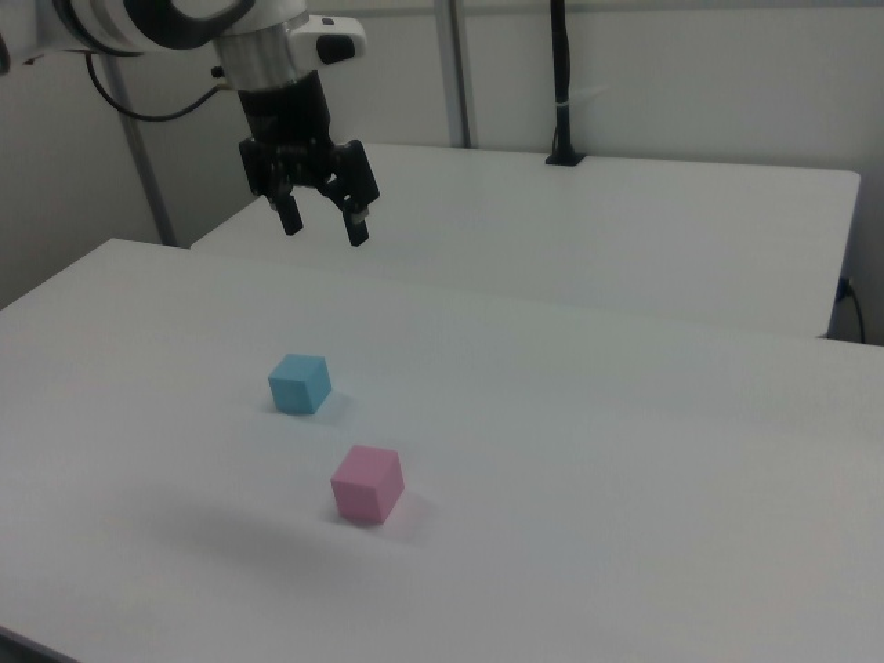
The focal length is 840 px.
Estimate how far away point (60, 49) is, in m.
0.689
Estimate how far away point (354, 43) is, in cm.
73.3
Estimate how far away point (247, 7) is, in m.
0.680
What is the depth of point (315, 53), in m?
0.728
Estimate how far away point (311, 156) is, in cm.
78.3
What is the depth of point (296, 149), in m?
0.789
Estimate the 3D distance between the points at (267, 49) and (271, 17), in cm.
2.6
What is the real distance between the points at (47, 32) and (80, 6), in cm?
4.9
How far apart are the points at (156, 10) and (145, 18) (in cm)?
1.0
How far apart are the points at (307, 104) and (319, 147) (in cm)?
4.0
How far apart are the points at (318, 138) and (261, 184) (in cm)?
11.1
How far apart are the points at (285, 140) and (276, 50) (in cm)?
8.1
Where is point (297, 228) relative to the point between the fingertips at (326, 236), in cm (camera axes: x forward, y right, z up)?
2.4, -3.4, 1.1
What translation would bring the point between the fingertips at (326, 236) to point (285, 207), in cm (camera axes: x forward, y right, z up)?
0.5, -4.3, 3.0
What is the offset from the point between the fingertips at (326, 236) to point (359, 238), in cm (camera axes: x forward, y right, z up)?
-3.8, 3.8, -0.6
